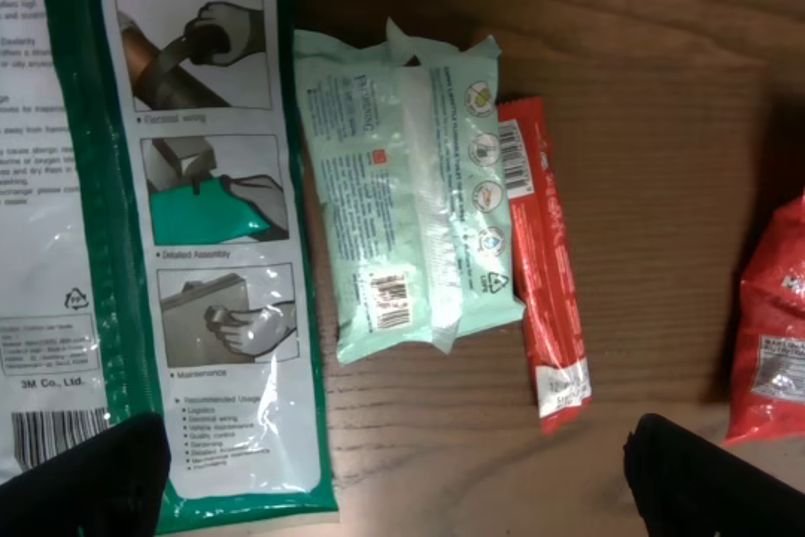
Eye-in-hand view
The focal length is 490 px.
Operator: From the viewpoint of someone looking out from the camera, is the red bag at (799, 373) on their left or right?
Robot: Right
Operator: If I nudge the printed barcode at (518, 178) horizontally to increase its separation from the gripper, does it move left or right?
Robot: Right
